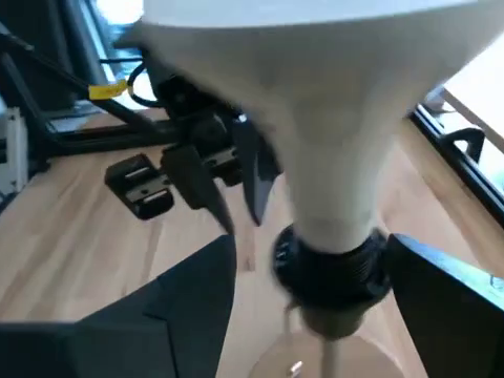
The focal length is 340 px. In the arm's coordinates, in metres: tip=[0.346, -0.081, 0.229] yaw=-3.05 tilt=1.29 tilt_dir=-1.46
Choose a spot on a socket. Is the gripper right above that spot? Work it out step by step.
Socket: pixel (329, 268)
Going straight down, the gripper lands at: (314, 248)
Error right in the picture ≈ 0.004 m
Error up in the picture ≈ -0.003 m
Picture right, in the arm's axes = (cos(yaw), sin(yaw)) = (cos(-3.05), sin(-3.05)) = (-0.996, -0.091)
Picture up, in the arm's axes = (-sin(yaw), cos(yaw)) = (0.091, -0.996)
Move = error right * picture right + error up * picture up = 0.004 * (-0.996, -0.091) + (-0.003) * (0.091, -0.996) = (-0.004, 0.003) m
New position = tip + move = (0.346, -0.081) + (-0.004, 0.003) = (0.342, -0.078) m
Length of the move = sqrt((-0.004)^2 + 0.003^2) = 0.005 m
Lined up (within 0.02 m)? 0.005 < 0.02, so yes
